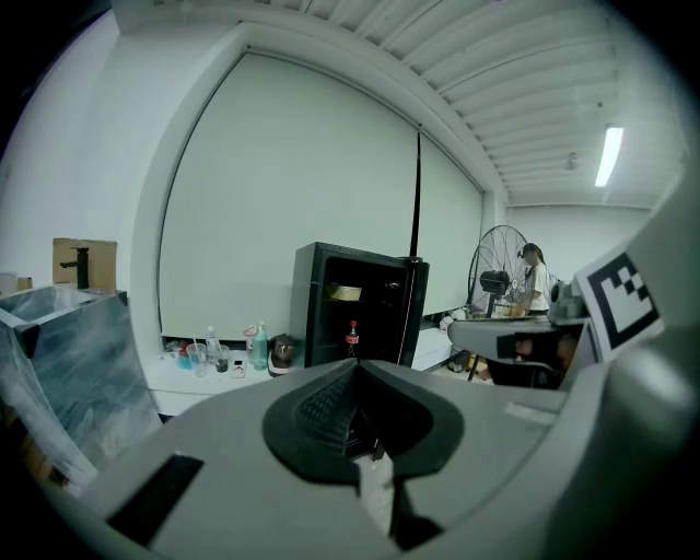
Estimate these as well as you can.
How far is the spot at x=206, y=257 from me, looking through this camera, in centimeters?
69.6
Of the two, the container at x=342, y=291 and the spot at x=261, y=358, which is closest to the camera?
container at x=342, y=291
What's the camera's distance to the spot at x=415, y=163, in centimeters?
136.6
which one is more distant the spot at x=445, y=307 or the spot at x=230, y=303
spot at x=445, y=307
Estimate how far from the lens the spot at x=257, y=288 is. Measure in centimeters.
84.8
Tell me the distance between the camera and the spot at x=444, y=287. Measure in centimeters.
177.2
Length of the straight line joining the spot at x=230, y=303 and the container at x=342, y=291, in centimeters?
67.6
